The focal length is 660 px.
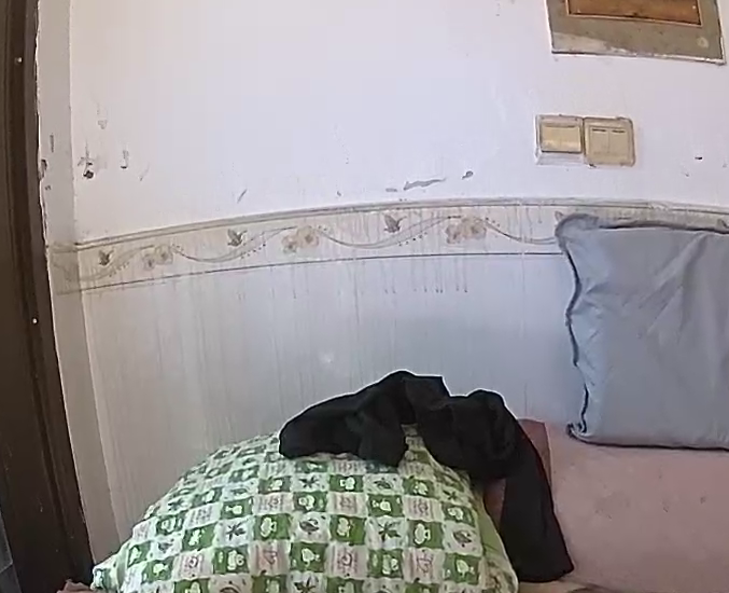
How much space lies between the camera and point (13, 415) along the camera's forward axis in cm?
113.4

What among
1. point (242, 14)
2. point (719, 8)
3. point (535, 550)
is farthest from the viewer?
point (242, 14)

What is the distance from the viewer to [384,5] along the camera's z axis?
46.47 inches

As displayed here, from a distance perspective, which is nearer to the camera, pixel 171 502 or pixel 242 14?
pixel 171 502

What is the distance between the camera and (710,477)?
883 millimetres

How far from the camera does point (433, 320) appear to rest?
3.890 ft

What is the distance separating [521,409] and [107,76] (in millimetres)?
1084

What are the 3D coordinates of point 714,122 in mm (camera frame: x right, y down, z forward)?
(621, -359, 1068)

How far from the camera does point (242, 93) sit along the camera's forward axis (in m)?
1.245

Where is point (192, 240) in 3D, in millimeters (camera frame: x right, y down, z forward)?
(-334, -120, 1278)

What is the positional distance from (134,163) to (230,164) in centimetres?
21.7

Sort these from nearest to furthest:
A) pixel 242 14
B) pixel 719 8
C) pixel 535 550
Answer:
pixel 535 550, pixel 719 8, pixel 242 14

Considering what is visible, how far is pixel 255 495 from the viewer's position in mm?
821

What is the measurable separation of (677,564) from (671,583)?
3.0 cm

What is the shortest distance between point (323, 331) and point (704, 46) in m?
0.909

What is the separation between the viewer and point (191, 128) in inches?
49.98

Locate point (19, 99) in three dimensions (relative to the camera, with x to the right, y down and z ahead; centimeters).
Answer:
(-67.4, -44.4, 117.8)

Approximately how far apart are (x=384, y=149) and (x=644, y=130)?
46.6 centimetres

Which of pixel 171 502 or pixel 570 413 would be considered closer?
pixel 171 502

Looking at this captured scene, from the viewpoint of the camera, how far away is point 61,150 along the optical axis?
129.8 centimetres

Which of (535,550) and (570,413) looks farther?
(570,413)

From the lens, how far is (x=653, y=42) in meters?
1.081

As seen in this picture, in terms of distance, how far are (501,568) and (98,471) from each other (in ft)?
3.133
